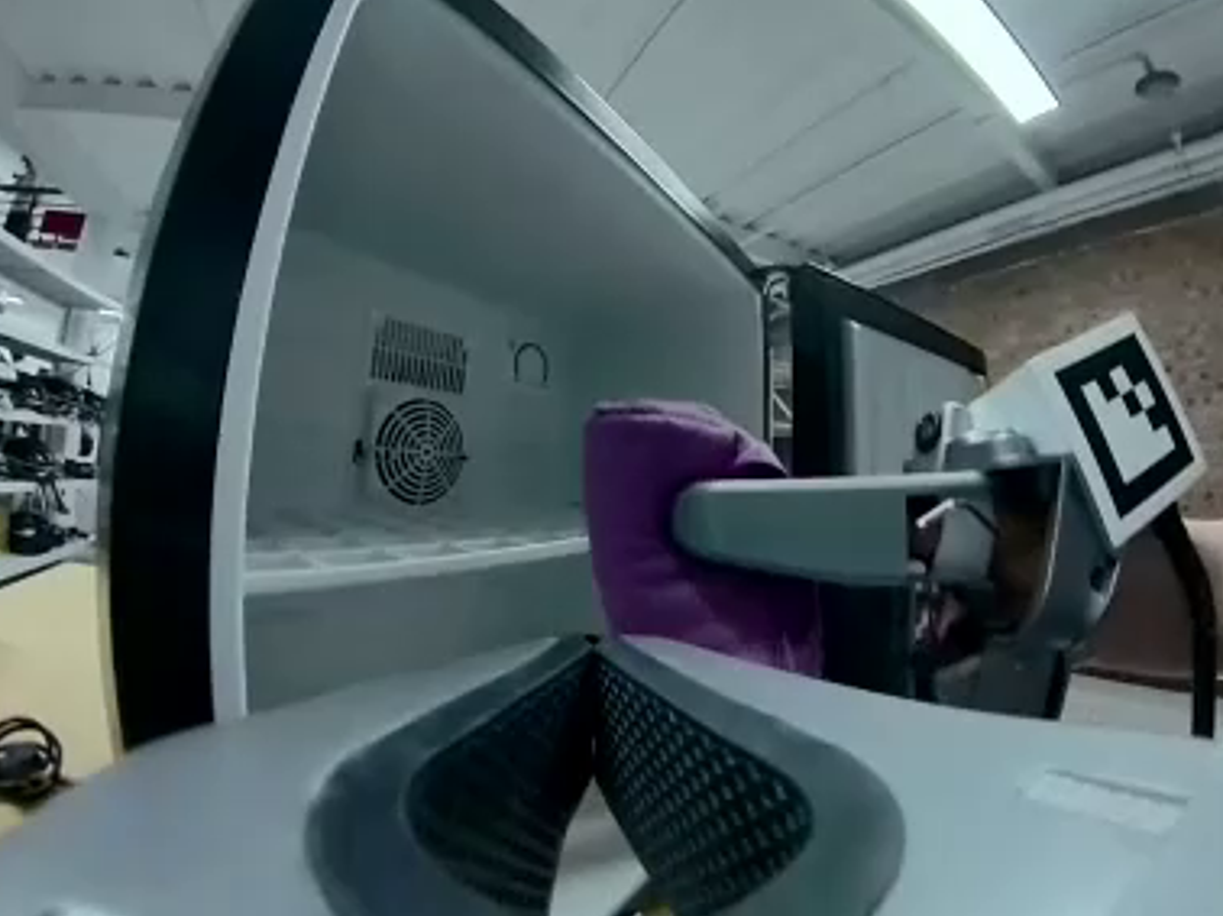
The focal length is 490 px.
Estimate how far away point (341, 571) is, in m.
0.15
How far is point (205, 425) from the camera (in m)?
0.09
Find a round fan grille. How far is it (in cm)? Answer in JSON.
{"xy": [422, 461], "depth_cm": 36.5}
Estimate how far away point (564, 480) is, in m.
0.49
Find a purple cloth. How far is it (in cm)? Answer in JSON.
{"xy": [645, 448], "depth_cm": 17.0}
